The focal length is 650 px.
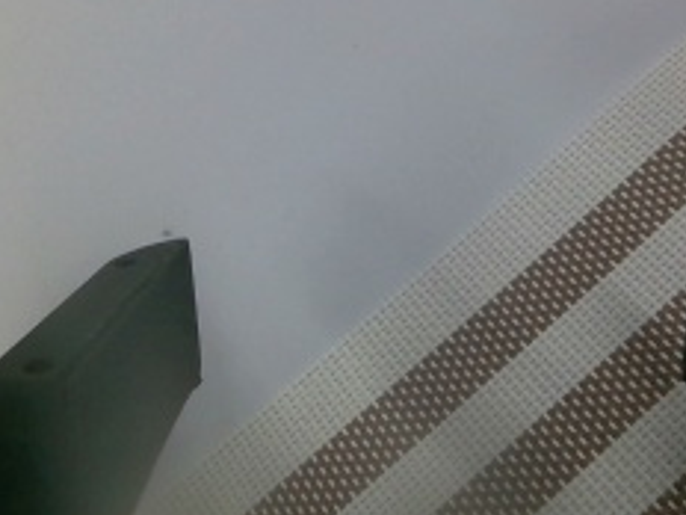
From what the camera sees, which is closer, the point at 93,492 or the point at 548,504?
the point at 93,492

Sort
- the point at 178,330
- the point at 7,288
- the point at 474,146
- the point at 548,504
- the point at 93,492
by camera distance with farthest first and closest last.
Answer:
the point at 7,288, the point at 474,146, the point at 548,504, the point at 178,330, the point at 93,492

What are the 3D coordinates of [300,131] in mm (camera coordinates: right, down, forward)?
(-10, -30, 153)

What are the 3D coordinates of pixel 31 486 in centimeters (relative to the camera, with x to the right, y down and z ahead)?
(-3.2, 2.4, 6.9)

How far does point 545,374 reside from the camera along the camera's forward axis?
0.122 metres

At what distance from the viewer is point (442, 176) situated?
14.0 cm

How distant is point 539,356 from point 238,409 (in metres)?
0.063

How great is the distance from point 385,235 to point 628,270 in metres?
0.050

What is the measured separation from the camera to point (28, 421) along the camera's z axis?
0.220 ft

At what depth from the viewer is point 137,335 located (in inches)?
3.26

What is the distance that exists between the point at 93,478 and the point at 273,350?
2.67 inches

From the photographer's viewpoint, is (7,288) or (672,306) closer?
(672,306)

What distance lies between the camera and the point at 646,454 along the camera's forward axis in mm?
114

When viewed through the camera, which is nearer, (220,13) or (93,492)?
(93,492)

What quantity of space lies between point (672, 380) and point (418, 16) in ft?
0.325

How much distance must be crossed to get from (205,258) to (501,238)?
67 mm

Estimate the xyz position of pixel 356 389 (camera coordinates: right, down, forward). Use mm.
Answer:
(3, 27, 132)

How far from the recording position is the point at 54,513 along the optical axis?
0.070 metres

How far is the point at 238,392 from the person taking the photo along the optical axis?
0.456ft

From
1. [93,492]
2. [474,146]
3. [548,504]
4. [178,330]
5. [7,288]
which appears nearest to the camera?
[93,492]

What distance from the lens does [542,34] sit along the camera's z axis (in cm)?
14.3

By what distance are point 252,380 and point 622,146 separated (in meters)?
0.092

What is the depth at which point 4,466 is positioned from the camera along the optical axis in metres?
0.069
